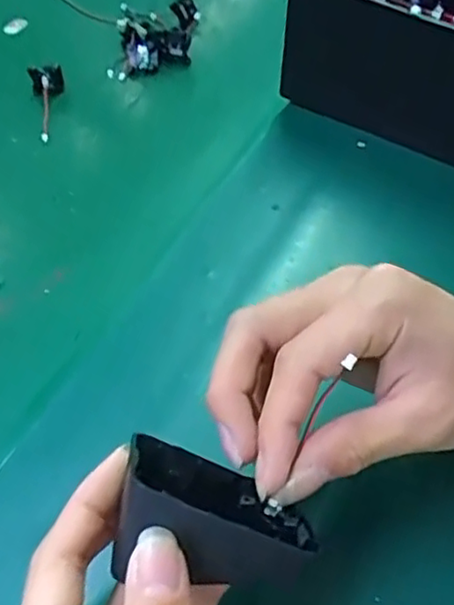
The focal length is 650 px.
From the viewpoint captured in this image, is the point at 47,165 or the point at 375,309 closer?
the point at 375,309

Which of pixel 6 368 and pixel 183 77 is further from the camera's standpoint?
pixel 183 77

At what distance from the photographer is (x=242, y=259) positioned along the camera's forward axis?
0.390 metres

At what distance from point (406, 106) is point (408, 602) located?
0.326 metres

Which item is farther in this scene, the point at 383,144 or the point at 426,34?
the point at 383,144

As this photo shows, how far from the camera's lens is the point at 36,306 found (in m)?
0.381

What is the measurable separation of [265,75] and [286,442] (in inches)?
16.15

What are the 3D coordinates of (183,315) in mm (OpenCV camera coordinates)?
(-25, 8, 376)

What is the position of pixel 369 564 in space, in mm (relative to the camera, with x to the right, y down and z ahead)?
(66, 120, 291)

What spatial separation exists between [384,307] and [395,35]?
0.254 meters

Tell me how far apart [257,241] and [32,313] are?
13.9cm

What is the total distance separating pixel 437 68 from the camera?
0.415m

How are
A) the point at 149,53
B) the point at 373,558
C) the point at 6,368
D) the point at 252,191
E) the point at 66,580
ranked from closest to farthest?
the point at 66,580
the point at 373,558
the point at 6,368
the point at 252,191
the point at 149,53

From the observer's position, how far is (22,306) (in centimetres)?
38.2

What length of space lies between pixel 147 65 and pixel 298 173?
170 millimetres

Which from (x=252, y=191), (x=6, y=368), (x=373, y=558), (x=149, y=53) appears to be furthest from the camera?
(x=149, y=53)

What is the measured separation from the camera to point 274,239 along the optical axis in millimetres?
397

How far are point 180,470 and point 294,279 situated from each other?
180 mm

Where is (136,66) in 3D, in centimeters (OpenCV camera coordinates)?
(-6.9, -18.0, 52.3)

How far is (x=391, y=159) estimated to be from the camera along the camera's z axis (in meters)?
0.437

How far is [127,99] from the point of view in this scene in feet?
1.674

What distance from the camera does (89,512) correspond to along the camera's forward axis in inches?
8.53

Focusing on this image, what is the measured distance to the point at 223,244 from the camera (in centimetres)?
40.2
